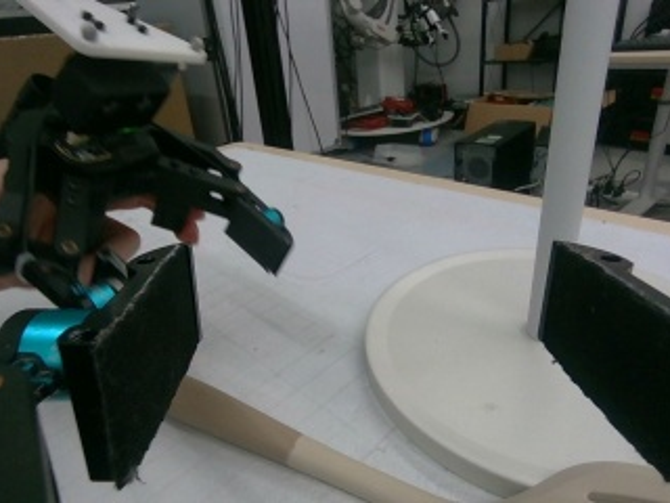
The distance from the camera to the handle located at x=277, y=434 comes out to twenty-two centimetres.
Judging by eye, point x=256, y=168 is sixty-six centimetres from the camera.
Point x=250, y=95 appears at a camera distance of one hundred sixty-six centimetres.
